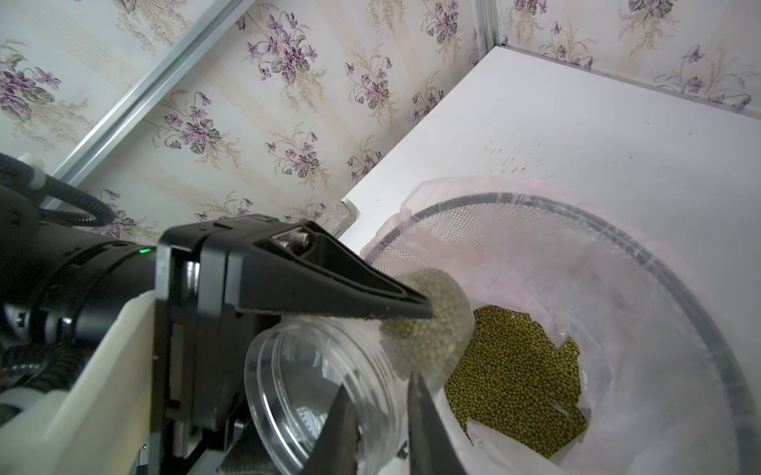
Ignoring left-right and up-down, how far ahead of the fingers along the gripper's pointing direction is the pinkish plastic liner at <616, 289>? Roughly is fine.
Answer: 7 centimeters
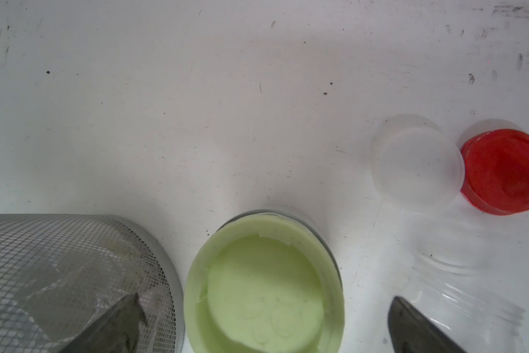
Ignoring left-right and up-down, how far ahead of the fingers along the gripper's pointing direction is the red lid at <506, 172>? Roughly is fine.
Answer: 11 centimeters
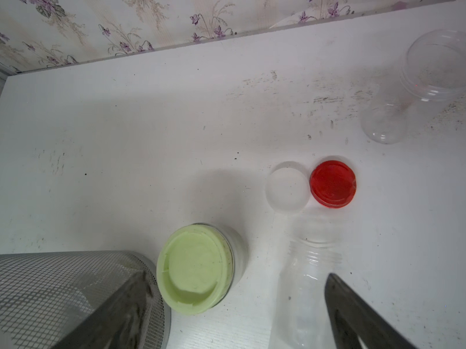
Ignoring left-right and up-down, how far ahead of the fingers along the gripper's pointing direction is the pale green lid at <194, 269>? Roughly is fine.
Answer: 8 centimeters
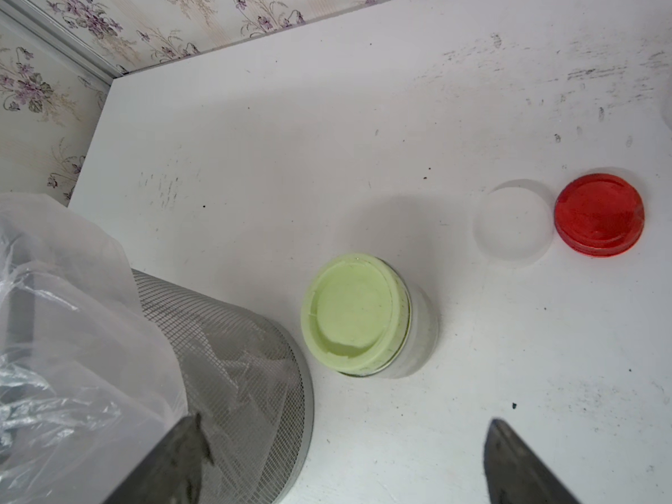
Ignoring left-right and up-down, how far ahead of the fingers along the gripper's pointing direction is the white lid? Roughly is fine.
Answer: 25 centimeters
